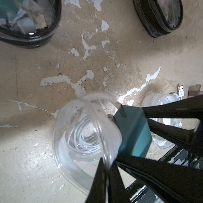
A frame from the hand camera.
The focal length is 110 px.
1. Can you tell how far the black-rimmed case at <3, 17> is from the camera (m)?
Approx. 0.103m
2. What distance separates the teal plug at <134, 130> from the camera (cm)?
Approx. 9.3cm
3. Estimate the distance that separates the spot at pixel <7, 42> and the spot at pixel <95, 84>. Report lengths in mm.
Approx. 108mm
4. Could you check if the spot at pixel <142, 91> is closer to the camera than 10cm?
Nope
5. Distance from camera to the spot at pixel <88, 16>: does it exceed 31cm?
Nope
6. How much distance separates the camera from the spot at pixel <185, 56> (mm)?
Approx. 279mm
